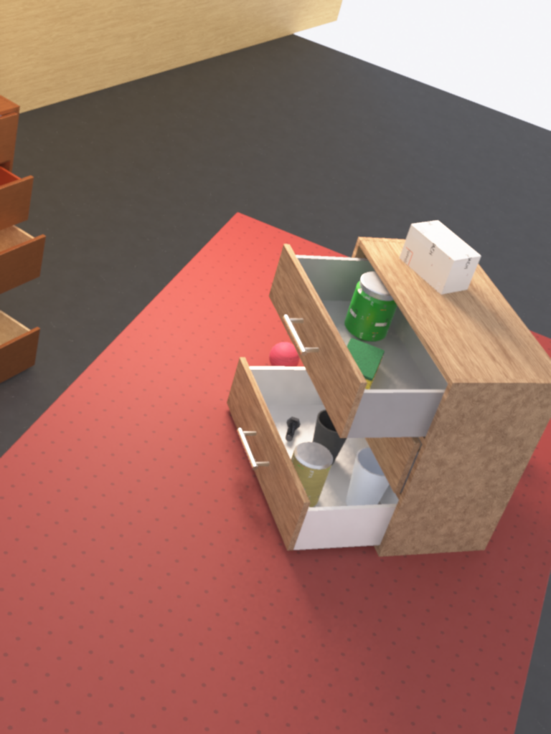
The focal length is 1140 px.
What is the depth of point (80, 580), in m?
1.880
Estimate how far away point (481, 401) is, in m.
1.914
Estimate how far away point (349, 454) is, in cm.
229.6
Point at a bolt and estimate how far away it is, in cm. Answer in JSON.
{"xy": [292, 428], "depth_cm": 228.5}
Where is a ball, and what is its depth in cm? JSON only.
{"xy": [283, 355], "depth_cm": 244.4}
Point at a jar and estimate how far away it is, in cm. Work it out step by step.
Location: (370, 309)
Edge pixels: (362, 339), (381, 281)
Apparent size = sqrt((381 - 362)^2 + (339 - 281)^2) = 61 px
Physical size: about 11.5 cm
Depth = focal length * physical size / apparent size = 1140 * 11.5 / 61 = 214.9 cm
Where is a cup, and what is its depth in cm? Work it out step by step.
Location: (366, 480)
Edge pixels: (351, 474), (388, 483)
Apparent size = sqrt((388 - 351)^2 + (483 - 474)^2) = 38 px
Physical size: about 7.0 cm
Depth = focal length * physical size / apparent size = 1140 * 7.0 / 38 = 210.0 cm
